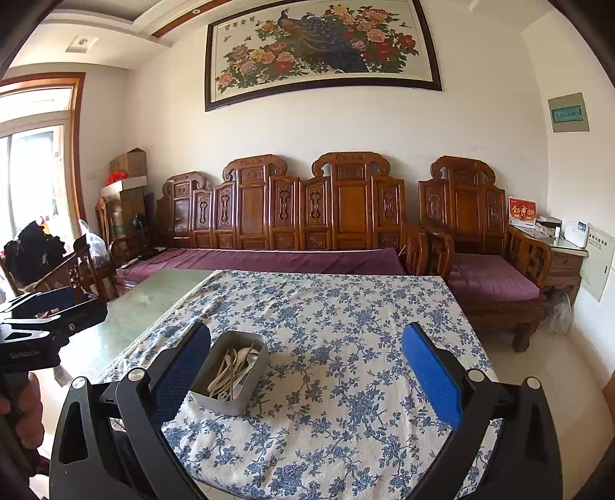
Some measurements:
Is point (218, 203) out past 100 centimetres from the camera?
(A) No
(B) Yes
=> B
Give me the range from the camera to point (456, 232).
(A) 309.8 centimetres
(B) 134.6 centimetres
(C) 204.2 centimetres
=> B
How far does point (111, 245) lie from the point of view of this shot?
(A) 1276.0 centimetres
(B) 141.8 centimetres
(C) 613.4 centimetres
(D) 294.9 centimetres
=> B
